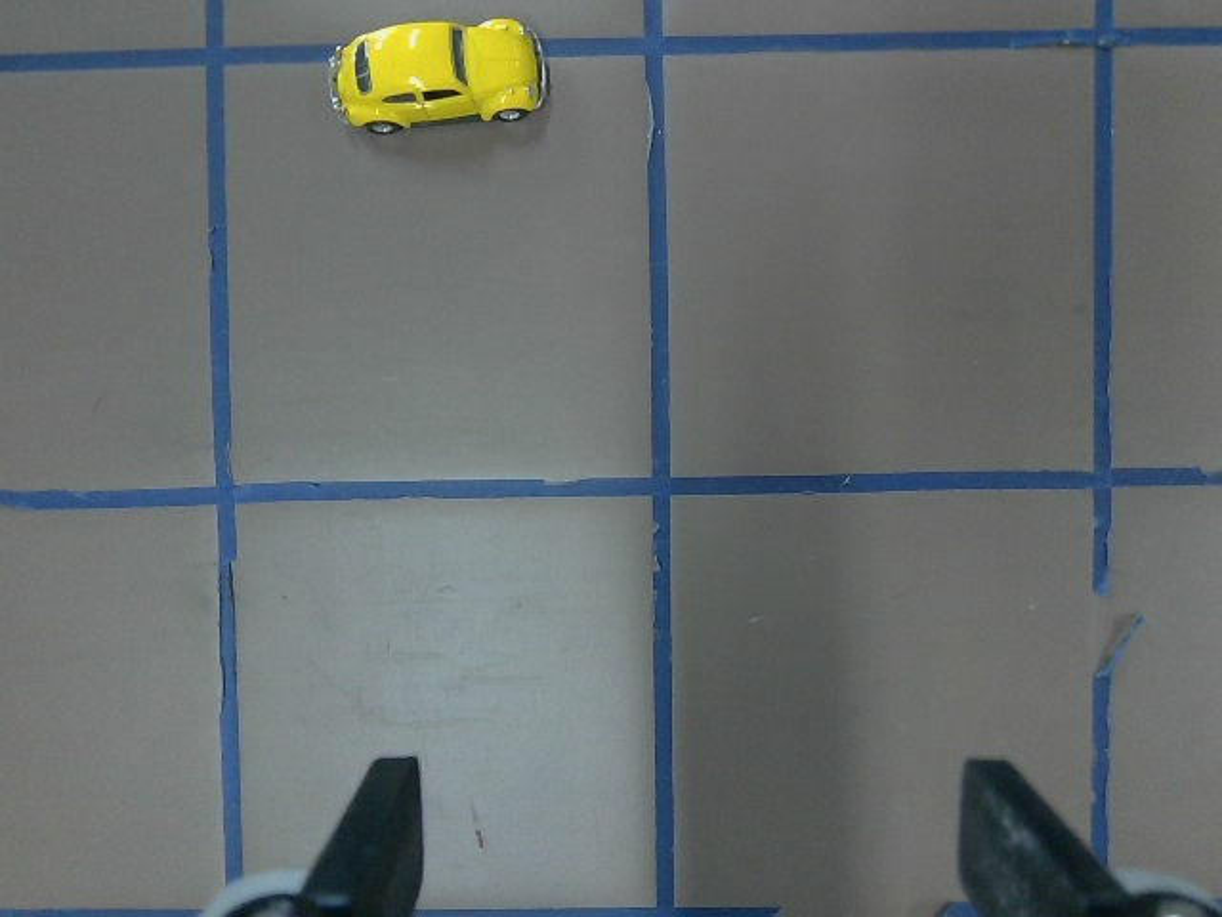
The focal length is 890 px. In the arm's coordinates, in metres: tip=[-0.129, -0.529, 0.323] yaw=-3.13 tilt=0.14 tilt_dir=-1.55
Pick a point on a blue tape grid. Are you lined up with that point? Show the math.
Blue tape grid: pixel (659, 46)
Going straight down, the gripper lands at: (645, 584)
Offset right in the picture ≈ 0.013 m
Offset up in the picture ≈ 0.294 m
Picture right, in the arm's axes = (cos(yaw), sin(yaw)) = (cos(-3.13), sin(-3.13)) = (-1.000, -0.012)
Picture up, in the arm's axes = (-sin(yaw), cos(yaw)) = (0.012, -1.000)
Move = offset right × picture right + offset up × picture up = 0.013 × (-1.000, -0.012) + 0.294 × (0.012, -1.000) = (-0.009, -0.294) m
New position = tip + move = (-0.129, -0.529) + (-0.009, -0.294) = (-0.138, -0.823) m
Length of the move = √((-0.009)² + (-0.294)²) = 0.294 m
Lined up (within 0.02 m)? 0.294 ≥ 0.02, so no
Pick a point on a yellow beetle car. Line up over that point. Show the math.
Yellow beetle car: pixel (409, 75)
Going straight down, the gripper lands at: (645, 584)
Offset right in the picture ≈ -0.115 m
Offset up in the picture ≈ 0.264 m
Picture right, in the arm's axes = (cos(yaw), sin(yaw)) = (cos(-3.13), sin(-3.13)) = (-1.000, -0.012)
Picture up, in the arm's axes = (-sin(yaw), cos(yaw)) = (0.012, -1.000)
Move = offset right × picture right + offset up × picture up = -0.115 × (-1.000, -0.012) + 0.264 × (0.012, -1.000) = (0.118, -0.263) m
New position = tip + move = (-0.129, -0.529) + (0.118, -0.263) = (-0.011, -0.792) m
Length of the move = √(0.118² + (-0.263)²) = 0.288 m
Lined up to begin with (within 0.02 m)? 0.288 ≥ 0.02, so no
